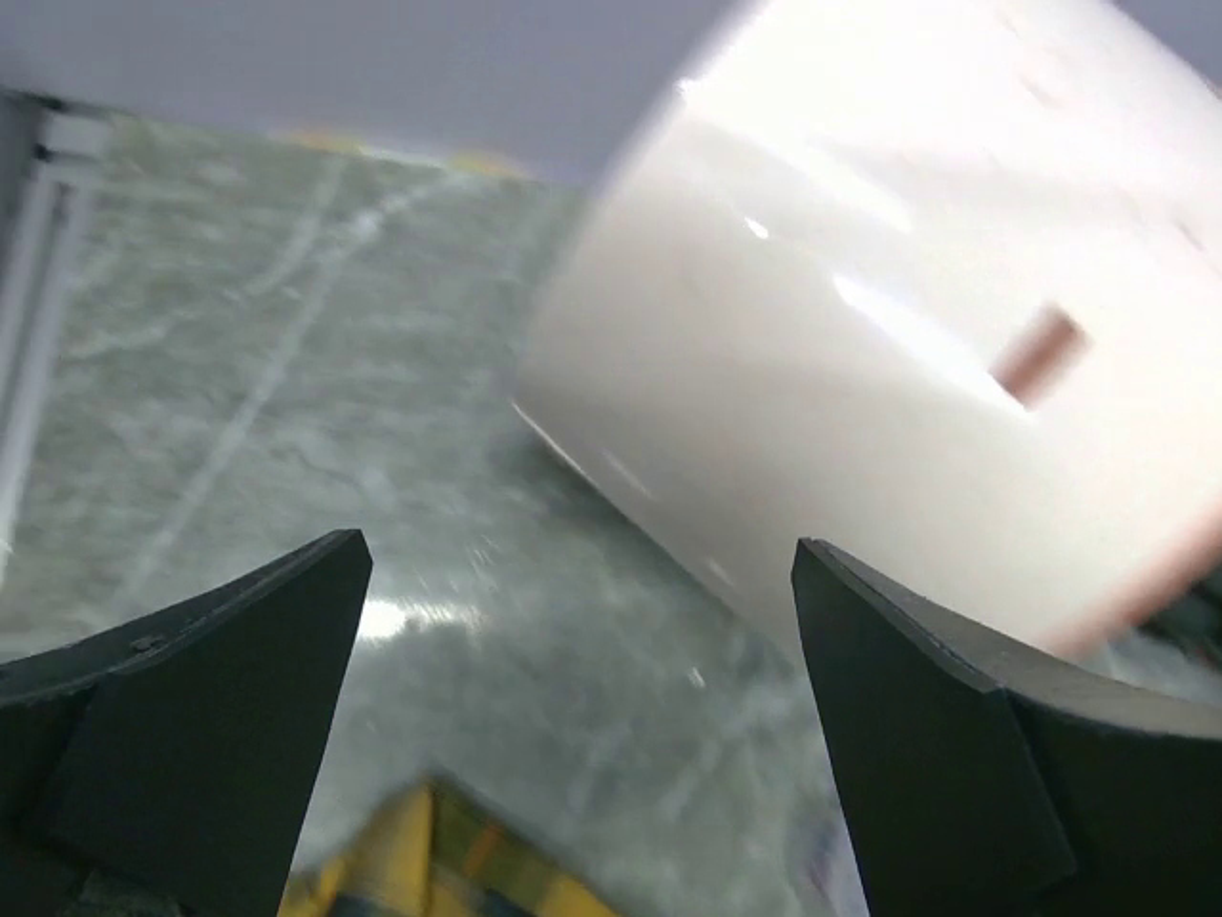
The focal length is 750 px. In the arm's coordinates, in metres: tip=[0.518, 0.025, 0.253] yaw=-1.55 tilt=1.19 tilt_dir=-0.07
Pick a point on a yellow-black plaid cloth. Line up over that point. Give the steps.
Yellow-black plaid cloth: pixel (430, 854)
Spot straight below the gripper: (489, 633)
Offset right in the image ≈ -0.020 m
Offset up in the image ≈ -0.097 m
Image right, in the arm's axes = (cos(yaw), sin(yaw)) = (cos(-1.55), sin(-1.55)) = (0.021, -1.000)
Image up, in the arm's axes = (-sin(yaw), cos(yaw)) = (1.000, 0.021)
Move = offset right × image right + offset up × image up = -0.020 × (0.021, -1.000) + (-0.097) × (1.000, 0.021) = (-0.097, 0.018) m
Goal = tip + move = (0.518, 0.025) + (-0.097, 0.018) = (0.421, 0.043) m
Distance to move = √((-0.097)² + 0.018²) = 0.099 m
Lined up to begin with (within 0.02 m)? 0.099 ≥ 0.02, so no
